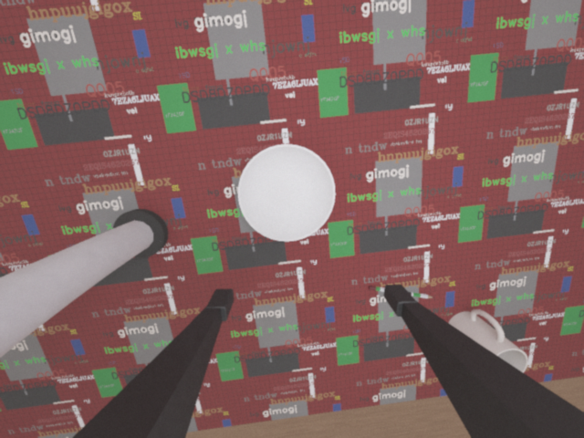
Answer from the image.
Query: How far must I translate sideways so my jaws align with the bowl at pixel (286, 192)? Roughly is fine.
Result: 12 millimetres to the left
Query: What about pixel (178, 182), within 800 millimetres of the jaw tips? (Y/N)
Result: Y
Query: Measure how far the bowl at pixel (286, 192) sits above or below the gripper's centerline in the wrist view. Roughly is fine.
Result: 2 millimetres up
